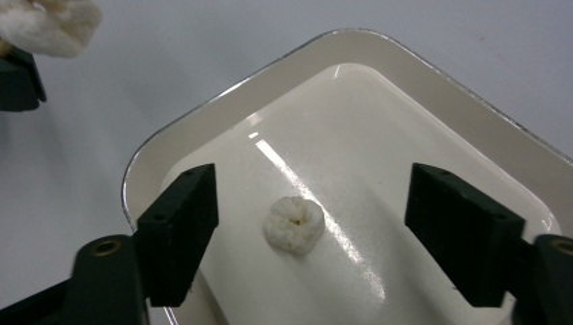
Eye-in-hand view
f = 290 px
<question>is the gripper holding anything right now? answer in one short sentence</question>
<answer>no, the gripper's fingers are open with nothing held between them.</answer>
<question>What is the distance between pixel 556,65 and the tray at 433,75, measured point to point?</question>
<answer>75 mm</answer>
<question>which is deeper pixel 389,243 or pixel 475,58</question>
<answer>pixel 475,58</answer>
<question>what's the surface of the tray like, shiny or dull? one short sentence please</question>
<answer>it's smooth and glossy, with a bright streak of light reflecting off it.</answer>
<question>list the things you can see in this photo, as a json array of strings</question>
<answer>["white tray with a metallic-looking rim", "small whitish puffy lump in the tray", "whitish puffy object at the top left", "dark object at the left edge", "black gripper fingers", "pale grey surface"]</answer>
